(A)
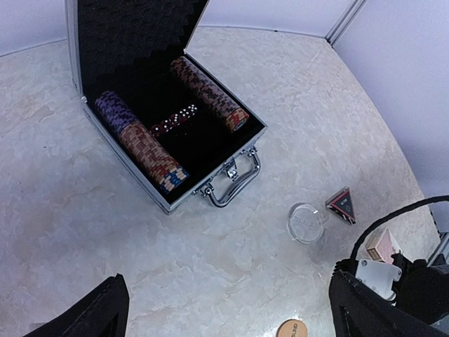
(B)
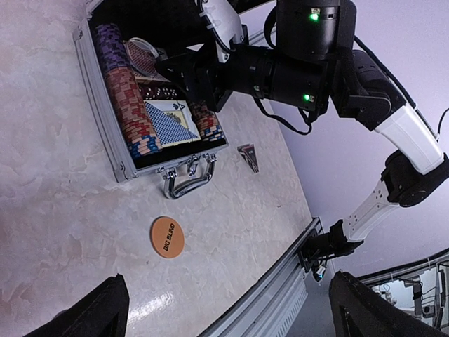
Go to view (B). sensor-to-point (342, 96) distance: 0.213 m
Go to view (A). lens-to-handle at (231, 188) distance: 0.348 m
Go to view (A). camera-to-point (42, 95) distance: 0.325 m
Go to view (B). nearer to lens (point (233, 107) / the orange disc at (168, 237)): The orange disc at (168, 237)
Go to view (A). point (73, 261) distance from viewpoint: 0.249 m
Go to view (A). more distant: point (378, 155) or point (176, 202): Point (378, 155)
